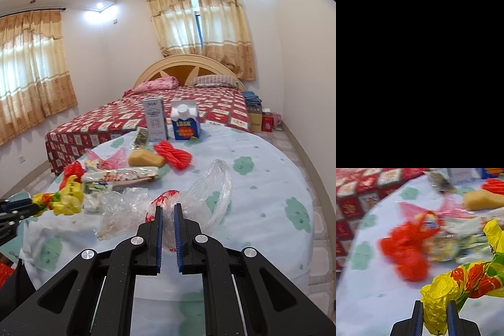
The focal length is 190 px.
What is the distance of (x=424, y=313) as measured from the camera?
11.9 centimetres

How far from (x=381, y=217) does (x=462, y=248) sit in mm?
206

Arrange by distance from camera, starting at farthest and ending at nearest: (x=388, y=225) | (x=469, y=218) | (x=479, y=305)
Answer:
(x=388, y=225), (x=469, y=218), (x=479, y=305)

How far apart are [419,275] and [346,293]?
0.363 ft

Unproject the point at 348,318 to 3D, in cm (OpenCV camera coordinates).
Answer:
(-9.3, 8.3, 21.9)

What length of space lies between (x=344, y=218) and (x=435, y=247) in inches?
25.31

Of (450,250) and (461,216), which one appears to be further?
(461,216)

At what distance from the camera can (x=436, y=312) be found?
0.12 metres

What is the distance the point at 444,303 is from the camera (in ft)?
0.39

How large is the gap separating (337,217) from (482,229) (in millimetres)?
706

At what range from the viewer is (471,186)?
0.41 meters

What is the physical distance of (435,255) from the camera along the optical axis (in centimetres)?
24.4

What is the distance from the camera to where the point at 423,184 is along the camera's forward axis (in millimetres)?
445

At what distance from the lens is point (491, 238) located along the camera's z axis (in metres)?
0.15

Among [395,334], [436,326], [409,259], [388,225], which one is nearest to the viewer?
[395,334]

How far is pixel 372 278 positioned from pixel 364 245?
0.290ft

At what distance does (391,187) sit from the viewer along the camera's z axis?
25.30 inches

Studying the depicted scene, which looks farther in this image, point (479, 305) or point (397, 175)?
point (397, 175)

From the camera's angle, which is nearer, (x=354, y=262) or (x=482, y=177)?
(x=354, y=262)

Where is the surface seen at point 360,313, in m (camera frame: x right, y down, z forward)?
(-0.072, 0.073, 0.210)

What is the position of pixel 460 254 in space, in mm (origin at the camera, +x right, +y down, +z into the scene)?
(50, 3, 228)

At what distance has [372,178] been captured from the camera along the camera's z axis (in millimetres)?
674

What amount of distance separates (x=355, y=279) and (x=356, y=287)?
0.062ft
